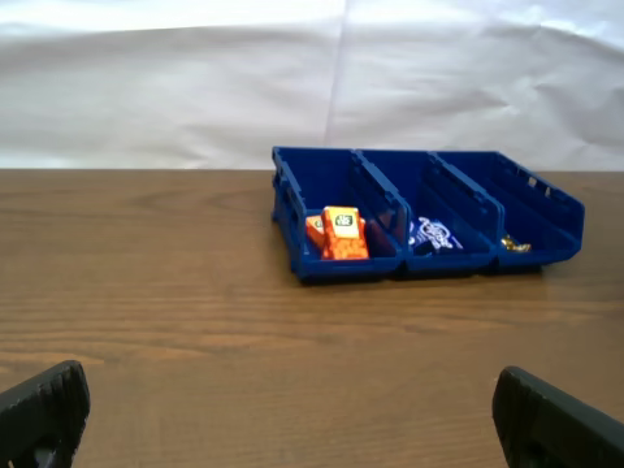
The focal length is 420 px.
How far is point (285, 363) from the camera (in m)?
0.322
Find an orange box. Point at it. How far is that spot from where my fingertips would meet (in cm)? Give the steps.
Where the fingertips would meet: at (283, 391), depth ≈ 9.6 cm
Orange box: at (345, 225), depth ≈ 41.3 cm
Ahead = object depth − fingertip depth = 41.3 − 9.6 = 31.7 cm
Right of the fingertips ≈ 6.1 cm
Down from the fingertips ≈ -4.5 cm
Straight-line distance = √(ahead² + right² + down²) = √(31.7² + 6.1² + (-4.5)²) = 32.6 cm
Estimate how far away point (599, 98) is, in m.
0.673
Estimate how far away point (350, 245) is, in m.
0.404
